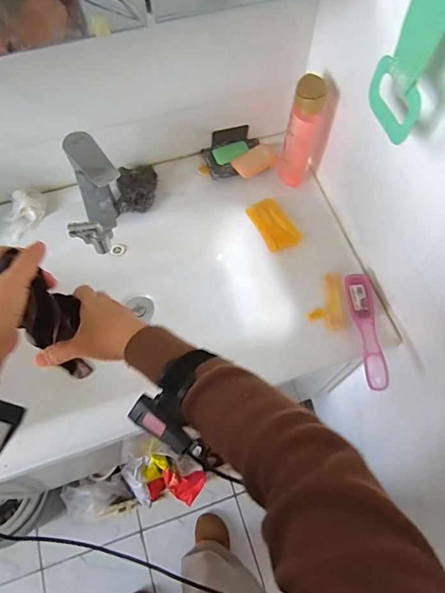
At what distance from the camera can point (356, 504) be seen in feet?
0.857

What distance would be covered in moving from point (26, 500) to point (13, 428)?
81.1 cm

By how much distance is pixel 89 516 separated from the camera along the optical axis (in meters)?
1.081

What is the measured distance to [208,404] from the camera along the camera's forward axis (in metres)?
0.367

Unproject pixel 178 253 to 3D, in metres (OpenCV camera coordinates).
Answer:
(-0.088, -0.087, 0.839)

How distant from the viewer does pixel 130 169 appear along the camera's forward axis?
79.9 centimetres

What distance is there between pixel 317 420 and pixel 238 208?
1.838ft

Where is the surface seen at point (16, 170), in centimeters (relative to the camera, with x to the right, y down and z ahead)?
(-36.3, -22.1, 73.8)

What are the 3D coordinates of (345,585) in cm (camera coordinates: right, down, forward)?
(6.6, 15.5, 22.5)

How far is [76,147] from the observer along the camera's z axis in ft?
2.040

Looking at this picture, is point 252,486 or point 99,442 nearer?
point 252,486

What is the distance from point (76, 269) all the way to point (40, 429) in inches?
11.70

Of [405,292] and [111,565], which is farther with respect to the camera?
[111,565]

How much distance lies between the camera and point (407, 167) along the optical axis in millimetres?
558

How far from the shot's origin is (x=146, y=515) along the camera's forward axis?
1298 mm

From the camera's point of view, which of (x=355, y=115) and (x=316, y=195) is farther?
(x=316, y=195)

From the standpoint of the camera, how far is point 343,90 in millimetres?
650

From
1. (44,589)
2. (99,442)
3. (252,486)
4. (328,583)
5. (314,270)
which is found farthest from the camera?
(44,589)

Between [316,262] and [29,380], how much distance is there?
55.7cm

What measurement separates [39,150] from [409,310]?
0.673 metres

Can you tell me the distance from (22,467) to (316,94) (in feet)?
2.295

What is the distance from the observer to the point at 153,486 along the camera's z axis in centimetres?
112.2

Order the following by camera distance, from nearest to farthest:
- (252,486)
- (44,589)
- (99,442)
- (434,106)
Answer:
(252,486)
(434,106)
(99,442)
(44,589)
